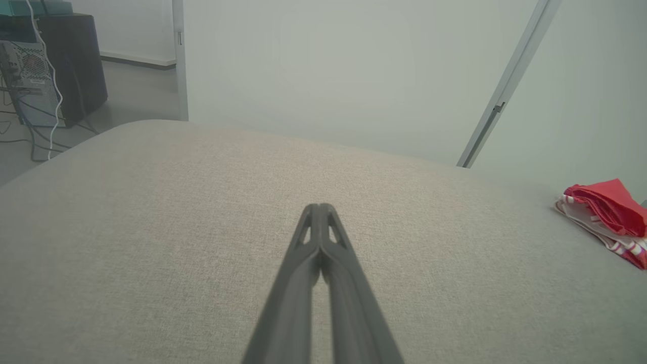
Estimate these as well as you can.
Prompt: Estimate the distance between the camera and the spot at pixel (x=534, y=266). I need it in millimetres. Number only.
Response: 303

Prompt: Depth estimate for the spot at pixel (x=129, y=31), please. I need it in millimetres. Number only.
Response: 2229

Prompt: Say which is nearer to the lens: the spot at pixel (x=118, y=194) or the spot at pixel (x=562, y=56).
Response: spot at pixel (x=118, y=194)

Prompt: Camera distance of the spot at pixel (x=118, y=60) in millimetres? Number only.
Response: 2341

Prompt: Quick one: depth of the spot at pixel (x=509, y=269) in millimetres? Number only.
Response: 289

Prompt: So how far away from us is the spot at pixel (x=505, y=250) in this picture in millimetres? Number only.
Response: 315

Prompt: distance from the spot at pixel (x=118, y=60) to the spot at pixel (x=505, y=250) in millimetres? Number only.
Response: 3318

